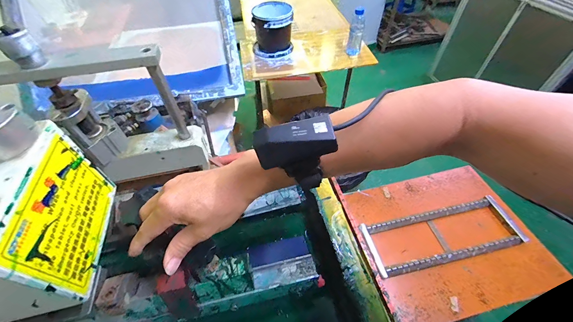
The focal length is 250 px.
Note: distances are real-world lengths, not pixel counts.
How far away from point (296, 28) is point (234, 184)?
144.6cm

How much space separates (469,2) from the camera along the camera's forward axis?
5.549 ft

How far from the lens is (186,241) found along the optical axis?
0.258 meters

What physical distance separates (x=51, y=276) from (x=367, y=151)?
0.286 m

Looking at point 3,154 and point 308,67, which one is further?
point 308,67

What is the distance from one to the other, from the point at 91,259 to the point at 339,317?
383mm

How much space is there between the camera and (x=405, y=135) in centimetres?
23.0

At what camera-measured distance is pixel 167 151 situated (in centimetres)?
49.9

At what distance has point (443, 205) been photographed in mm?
942

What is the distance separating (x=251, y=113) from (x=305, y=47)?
0.896 meters

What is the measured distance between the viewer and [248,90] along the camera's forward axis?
7.402 ft

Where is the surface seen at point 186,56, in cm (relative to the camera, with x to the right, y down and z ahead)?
(-62.5, -65.2, 154.8)

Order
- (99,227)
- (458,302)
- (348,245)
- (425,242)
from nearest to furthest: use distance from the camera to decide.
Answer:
(99,227) → (348,245) → (458,302) → (425,242)

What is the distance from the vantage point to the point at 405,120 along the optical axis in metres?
0.227

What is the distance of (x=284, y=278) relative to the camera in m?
0.337

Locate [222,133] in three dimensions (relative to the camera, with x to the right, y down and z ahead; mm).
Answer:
(-310, -135, 1197)

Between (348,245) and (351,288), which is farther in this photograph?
(348,245)

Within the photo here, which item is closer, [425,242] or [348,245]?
[348,245]

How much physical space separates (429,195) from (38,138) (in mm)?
1087

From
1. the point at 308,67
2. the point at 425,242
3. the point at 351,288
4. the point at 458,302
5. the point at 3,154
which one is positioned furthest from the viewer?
the point at 308,67

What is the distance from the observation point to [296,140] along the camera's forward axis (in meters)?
0.207

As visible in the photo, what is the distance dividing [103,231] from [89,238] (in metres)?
0.024

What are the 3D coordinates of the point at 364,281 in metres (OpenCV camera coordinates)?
(0.127, 0.198, 0.406)
